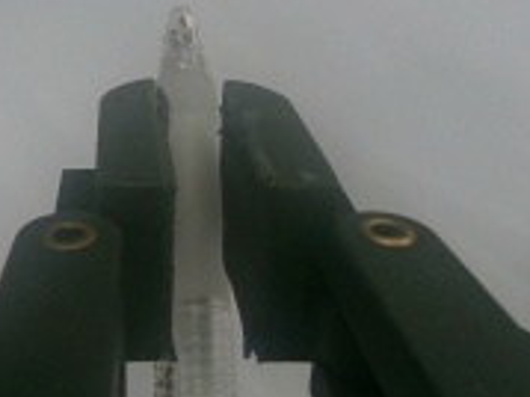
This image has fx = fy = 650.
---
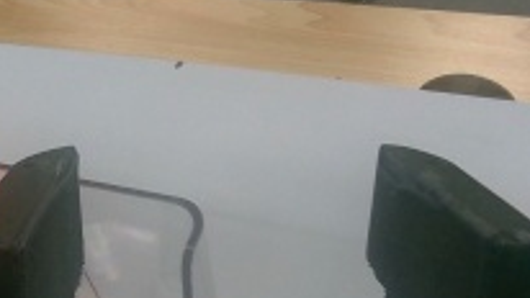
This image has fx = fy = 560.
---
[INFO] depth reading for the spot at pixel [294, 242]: 0.233 m.
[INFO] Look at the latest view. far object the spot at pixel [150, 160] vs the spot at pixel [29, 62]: The spot at pixel [29, 62].
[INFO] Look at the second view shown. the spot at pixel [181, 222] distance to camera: 0.120 m.
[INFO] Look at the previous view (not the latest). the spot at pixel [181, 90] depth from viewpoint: 0.099 m.
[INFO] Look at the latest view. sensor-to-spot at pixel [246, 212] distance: 0.244 m.
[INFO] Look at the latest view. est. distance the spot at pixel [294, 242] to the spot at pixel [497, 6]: 1.472 m.
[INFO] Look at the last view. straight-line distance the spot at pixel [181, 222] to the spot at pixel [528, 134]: 0.203 m.
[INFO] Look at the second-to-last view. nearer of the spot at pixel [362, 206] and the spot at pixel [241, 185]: The spot at pixel [241, 185].
